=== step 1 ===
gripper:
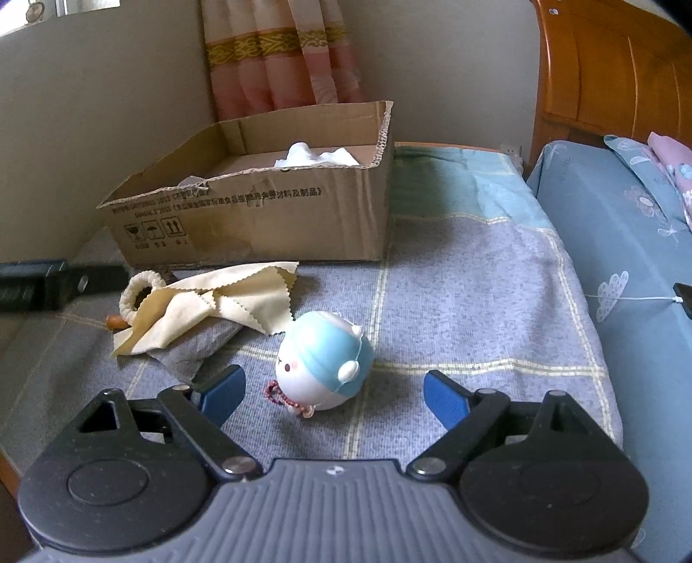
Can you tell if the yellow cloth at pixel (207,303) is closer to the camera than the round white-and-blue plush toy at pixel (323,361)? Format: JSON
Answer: {"answer": false}
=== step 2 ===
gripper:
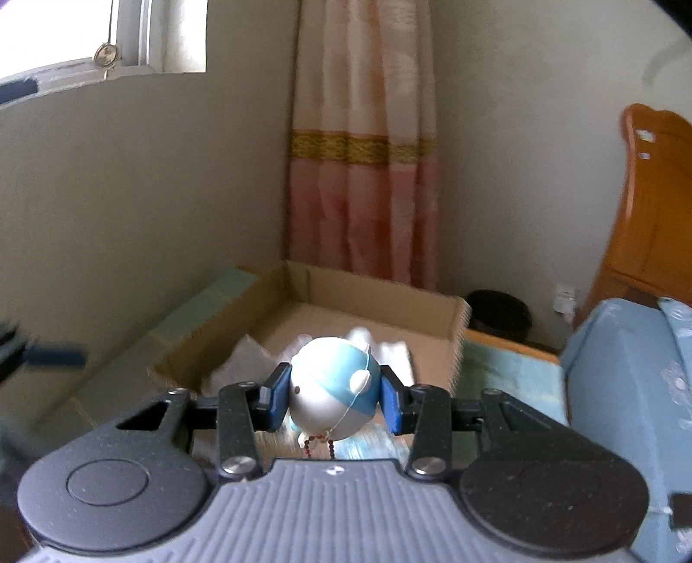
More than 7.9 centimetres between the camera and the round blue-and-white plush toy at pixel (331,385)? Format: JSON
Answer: {"answer": true}
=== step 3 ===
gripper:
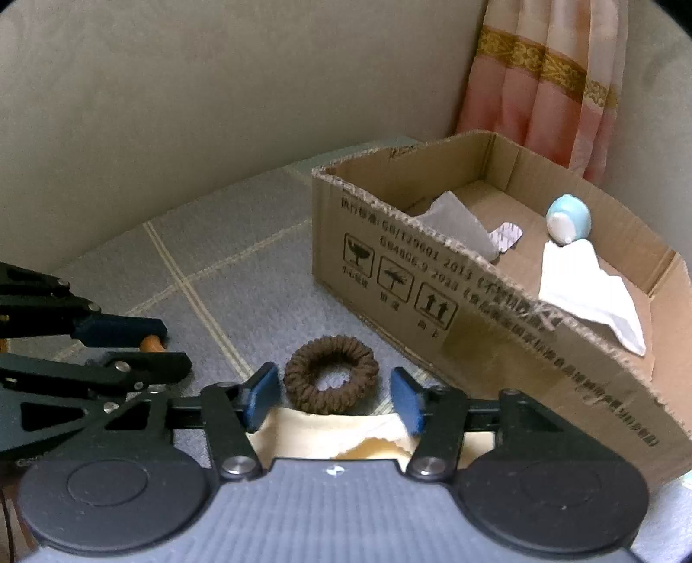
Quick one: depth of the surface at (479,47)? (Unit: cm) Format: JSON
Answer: {"answer_cm": 44.6}
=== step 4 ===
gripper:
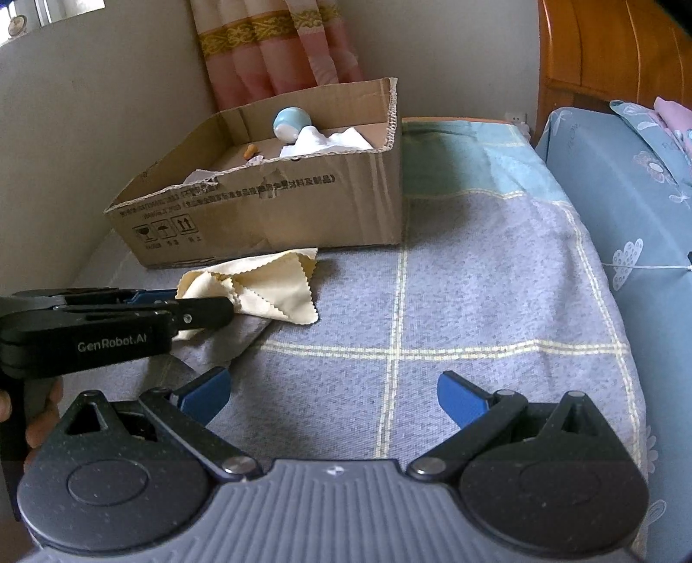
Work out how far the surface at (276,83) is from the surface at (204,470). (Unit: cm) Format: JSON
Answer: {"answer_cm": 76.8}
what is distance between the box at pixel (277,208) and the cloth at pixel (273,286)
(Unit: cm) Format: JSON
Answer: {"answer_cm": 5.5}
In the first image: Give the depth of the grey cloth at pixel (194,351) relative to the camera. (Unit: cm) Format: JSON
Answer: {"answer_cm": 18.2}
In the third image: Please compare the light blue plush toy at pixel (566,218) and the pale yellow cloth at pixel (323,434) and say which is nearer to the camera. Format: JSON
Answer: {"answer": "pale yellow cloth"}
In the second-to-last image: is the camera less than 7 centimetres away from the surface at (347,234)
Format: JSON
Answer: {"answer": false}
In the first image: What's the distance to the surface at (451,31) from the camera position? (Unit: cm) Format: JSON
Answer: {"answer_cm": 72.7}
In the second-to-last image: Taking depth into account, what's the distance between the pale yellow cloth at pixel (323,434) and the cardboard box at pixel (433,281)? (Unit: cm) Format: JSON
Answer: {"answer_cm": 8.2}
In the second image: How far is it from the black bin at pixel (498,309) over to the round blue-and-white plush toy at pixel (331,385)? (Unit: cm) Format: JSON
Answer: {"answer_cm": 109.4}
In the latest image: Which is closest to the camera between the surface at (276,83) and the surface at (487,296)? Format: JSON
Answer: {"answer": "surface at (487,296)"}
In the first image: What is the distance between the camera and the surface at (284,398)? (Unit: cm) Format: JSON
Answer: {"answer_cm": 16.7}
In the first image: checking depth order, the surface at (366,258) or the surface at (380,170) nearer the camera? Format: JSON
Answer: {"answer": "surface at (380,170)"}
